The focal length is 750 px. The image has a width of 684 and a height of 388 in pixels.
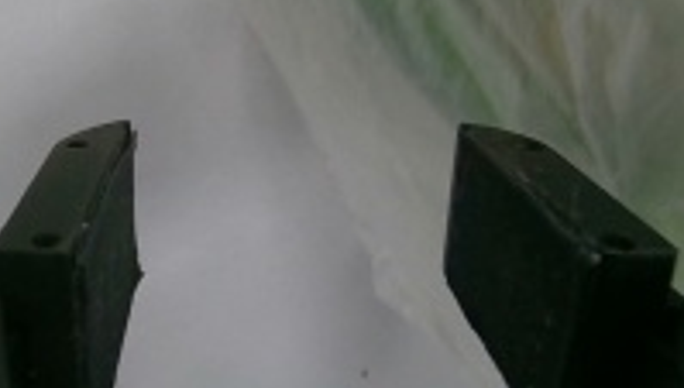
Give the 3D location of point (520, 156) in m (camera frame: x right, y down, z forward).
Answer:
(0.022, -0.005, 0.100)

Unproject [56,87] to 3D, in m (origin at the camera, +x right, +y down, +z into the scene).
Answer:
(-0.070, -0.026, 0.174)

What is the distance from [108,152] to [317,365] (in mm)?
102

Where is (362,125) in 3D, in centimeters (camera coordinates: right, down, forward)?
(0.5, -1.9, 21.2)

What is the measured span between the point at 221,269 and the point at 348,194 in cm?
4.3

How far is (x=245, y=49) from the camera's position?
204 millimetres

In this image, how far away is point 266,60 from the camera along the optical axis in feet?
0.674

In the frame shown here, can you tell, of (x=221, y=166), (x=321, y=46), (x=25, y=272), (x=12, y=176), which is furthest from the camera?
(x=321, y=46)

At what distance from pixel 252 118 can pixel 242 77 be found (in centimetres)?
1.2

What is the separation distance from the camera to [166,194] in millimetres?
179

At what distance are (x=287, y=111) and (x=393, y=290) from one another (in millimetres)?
55

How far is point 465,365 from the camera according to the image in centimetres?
20.1

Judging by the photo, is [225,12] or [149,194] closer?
[149,194]

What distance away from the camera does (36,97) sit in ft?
0.561

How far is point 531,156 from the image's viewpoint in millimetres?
101

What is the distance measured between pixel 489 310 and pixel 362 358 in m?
0.094

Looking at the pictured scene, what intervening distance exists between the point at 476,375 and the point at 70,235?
148 millimetres

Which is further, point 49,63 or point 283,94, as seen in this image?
point 283,94

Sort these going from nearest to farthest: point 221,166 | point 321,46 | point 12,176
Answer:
1. point 12,176
2. point 221,166
3. point 321,46

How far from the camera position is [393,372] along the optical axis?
0.628 feet

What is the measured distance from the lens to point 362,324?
0.629ft

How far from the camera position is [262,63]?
0.205 m

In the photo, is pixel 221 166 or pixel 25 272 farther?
pixel 221 166
